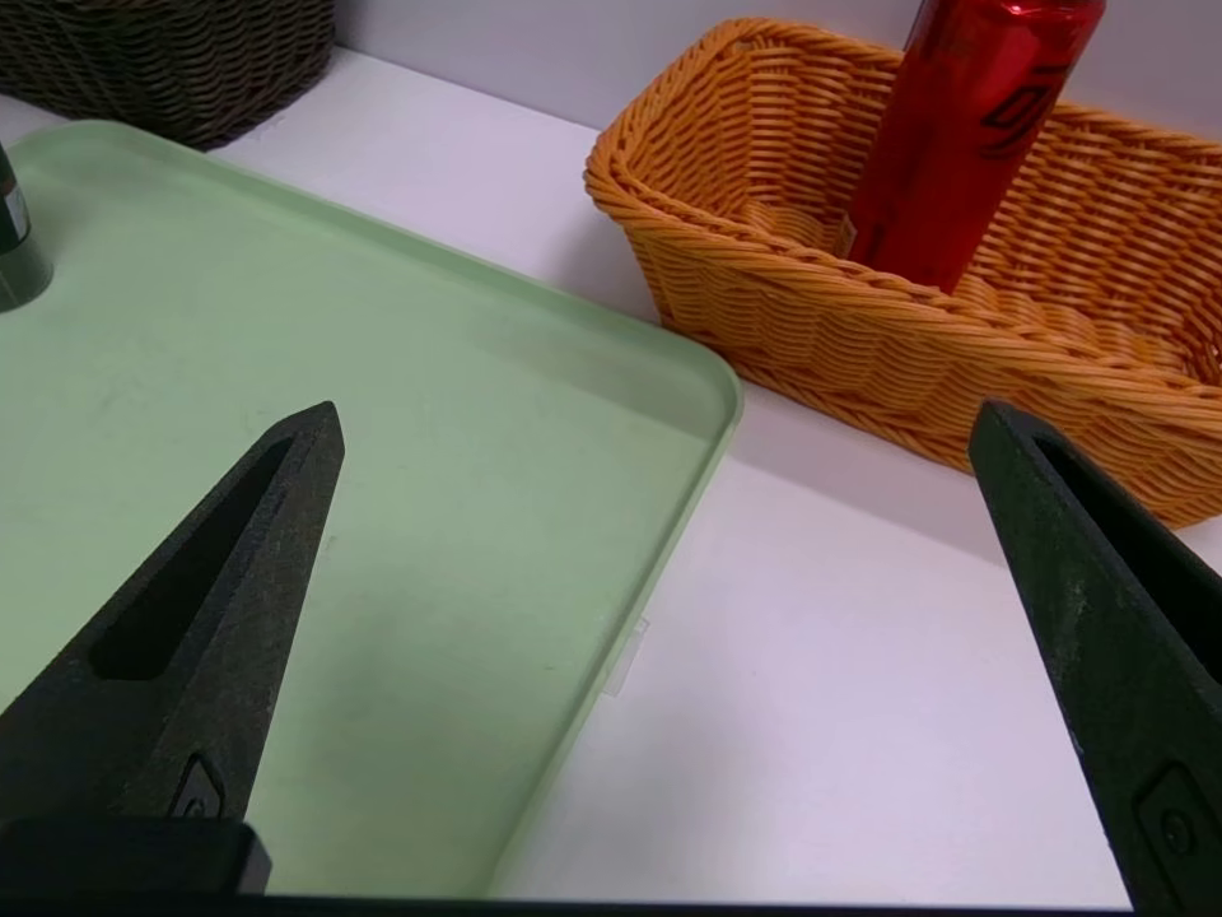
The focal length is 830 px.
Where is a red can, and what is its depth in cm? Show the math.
Pixel: (990, 55)
Endpoints: (894, 85), (1025, 155)
Span in pixels = √((1025 − 894)² + (155 − 85)²) = 149 px
Real span ≈ 5.4 cm
Distance from the camera = focal length × real span / span in pixels = 830 × 5.4 / 149 = 30.1 cm
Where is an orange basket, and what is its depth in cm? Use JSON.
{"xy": [1166, 310], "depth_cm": 37.9}
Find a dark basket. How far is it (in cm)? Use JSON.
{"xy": [182, 68], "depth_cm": 39.2}
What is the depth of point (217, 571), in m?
0.087
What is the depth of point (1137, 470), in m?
0.282
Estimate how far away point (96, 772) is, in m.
0.064
